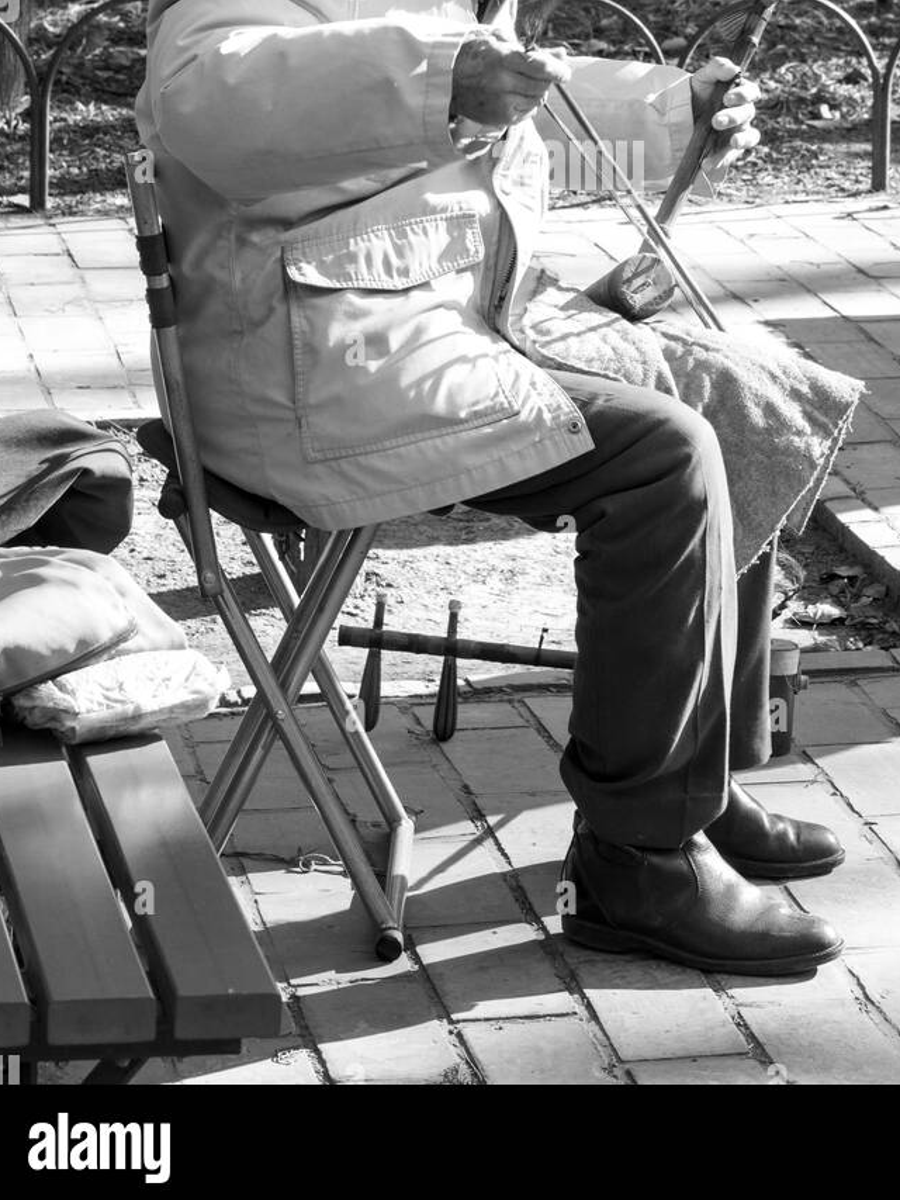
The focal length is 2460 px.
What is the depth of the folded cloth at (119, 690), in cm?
277.9
